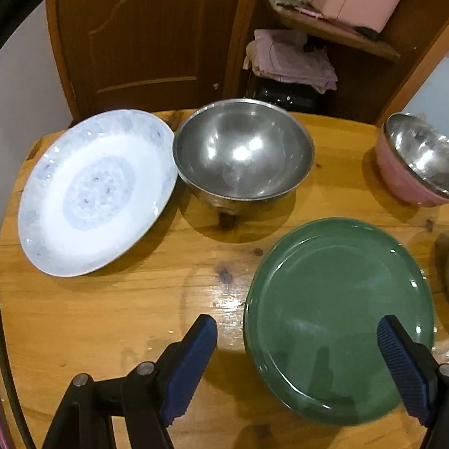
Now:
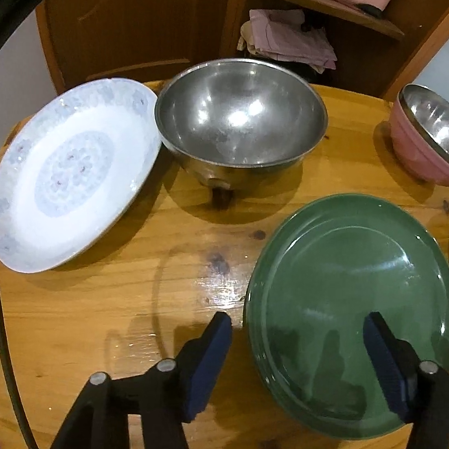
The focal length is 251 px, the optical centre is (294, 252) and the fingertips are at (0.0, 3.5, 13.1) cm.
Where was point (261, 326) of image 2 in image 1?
[258, 327]
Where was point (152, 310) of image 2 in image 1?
[168, 311]
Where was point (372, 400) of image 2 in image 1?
[365, 398]
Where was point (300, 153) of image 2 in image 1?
[293, 185]
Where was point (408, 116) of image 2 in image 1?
[390, 146]
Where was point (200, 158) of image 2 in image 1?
[208, 192]
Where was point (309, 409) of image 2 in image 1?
[304, 402]
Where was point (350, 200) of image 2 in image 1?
[336, 223]
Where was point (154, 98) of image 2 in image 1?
[170, 132]
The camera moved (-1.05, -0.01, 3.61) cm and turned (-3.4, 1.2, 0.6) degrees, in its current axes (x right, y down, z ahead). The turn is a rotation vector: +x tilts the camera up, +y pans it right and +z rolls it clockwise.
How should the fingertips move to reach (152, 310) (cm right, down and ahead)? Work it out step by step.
In image 1: (168, 311)
Lens distortion: too large to triangulate
Depth ≈ 13.7 cm
Right of the camera ≈ -9.0 cm
Down from the camera ≈ 3.6 cm
Offset = (right, down, depth) - fingertips = (-9.0, 3.6, 13.7) - (0.0, 3.5, 13.1) = (-9.0, 0.1, 0.6) cm
Between the fingers? no
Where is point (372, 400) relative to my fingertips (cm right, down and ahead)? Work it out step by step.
In image 1: (365, 398)
Lens distortion: too large to triangulate
Depth ≈ 15.3 cm
Right of the camera ≈ 5.6 cm
Down from the camera ≈ 10.7 cm
Offset = (right, down, depth) - fingertips = (5.6, 10.7, 15.3) - (0.0, 3.5, 13.1) = (5.6, 7.2, 2.2) cm
Between the fingers? no
